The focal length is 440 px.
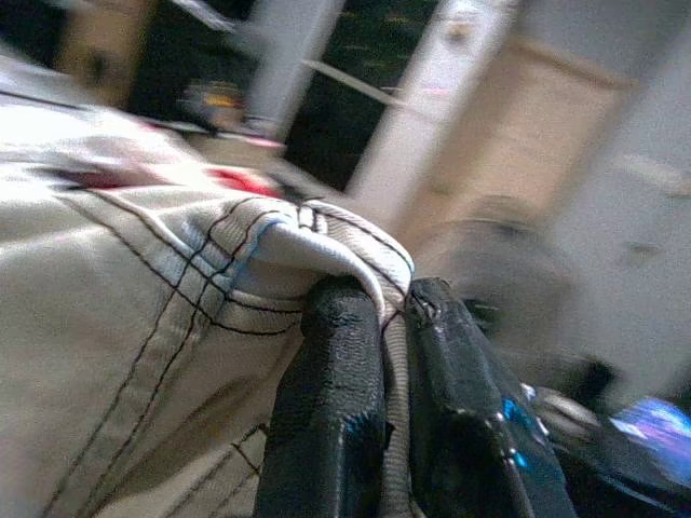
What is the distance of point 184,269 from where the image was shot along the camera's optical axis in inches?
3.53

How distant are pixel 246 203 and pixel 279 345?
0.031 metres

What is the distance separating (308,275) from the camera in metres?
0.089

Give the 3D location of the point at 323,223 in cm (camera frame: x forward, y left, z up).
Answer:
(9.1, 0.7, 0.7)

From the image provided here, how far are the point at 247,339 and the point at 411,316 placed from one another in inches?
1.40

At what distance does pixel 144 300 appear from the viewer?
89 mm

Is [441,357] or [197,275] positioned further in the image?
[197,275]

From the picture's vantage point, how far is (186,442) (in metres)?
0.088

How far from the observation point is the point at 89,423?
0.086 metres

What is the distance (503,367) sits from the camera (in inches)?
2.61

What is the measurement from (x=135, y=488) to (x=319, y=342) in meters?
0.053

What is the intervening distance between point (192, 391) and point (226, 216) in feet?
0.122

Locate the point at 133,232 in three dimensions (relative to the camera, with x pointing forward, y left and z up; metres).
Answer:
(0.090, 0.047, 0.005)

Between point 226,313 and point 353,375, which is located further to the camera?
point 226,313

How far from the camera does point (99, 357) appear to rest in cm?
8.8

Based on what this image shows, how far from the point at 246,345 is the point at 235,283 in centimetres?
1.4

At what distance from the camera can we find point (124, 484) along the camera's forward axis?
3.36 inches

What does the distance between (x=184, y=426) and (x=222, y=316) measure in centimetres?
2.5

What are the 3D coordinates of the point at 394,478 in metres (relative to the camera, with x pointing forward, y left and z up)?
(0.064, -0.006, -0.033)

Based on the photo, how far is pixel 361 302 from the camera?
0.258 feet

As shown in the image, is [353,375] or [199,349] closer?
[353,375]
